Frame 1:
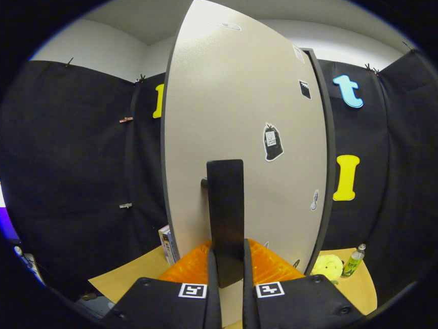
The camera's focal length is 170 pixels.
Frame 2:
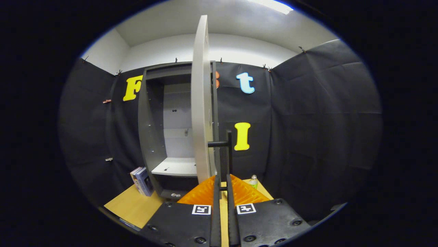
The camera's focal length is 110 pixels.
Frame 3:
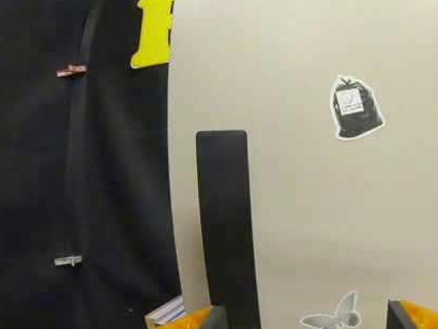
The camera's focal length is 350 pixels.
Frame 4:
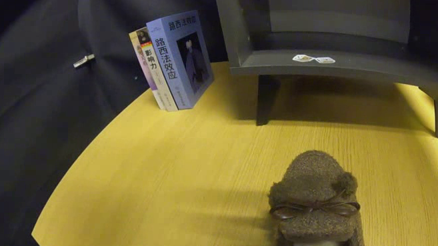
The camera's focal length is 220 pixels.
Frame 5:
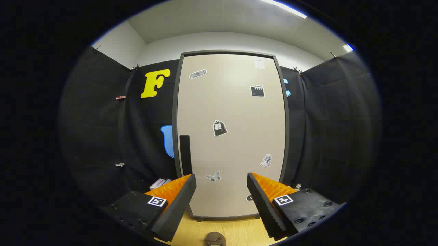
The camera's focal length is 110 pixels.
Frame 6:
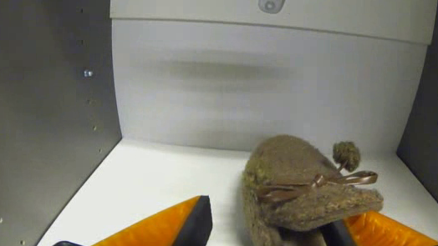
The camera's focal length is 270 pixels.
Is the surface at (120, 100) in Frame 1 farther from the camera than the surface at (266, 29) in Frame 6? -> yes
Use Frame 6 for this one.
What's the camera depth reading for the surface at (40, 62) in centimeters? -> 17.0
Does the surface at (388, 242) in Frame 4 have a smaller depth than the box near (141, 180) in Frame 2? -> yes
